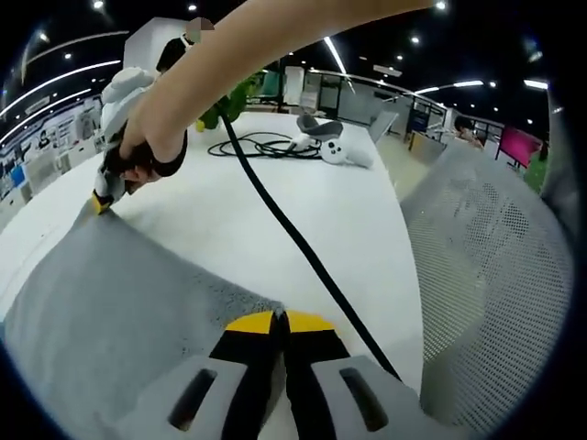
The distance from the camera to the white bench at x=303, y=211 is 26.7 cm.
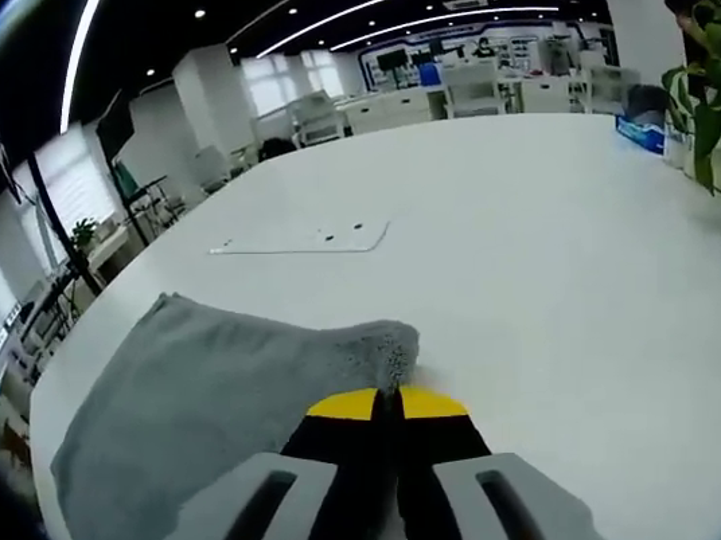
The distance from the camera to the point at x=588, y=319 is 13.1 cm.
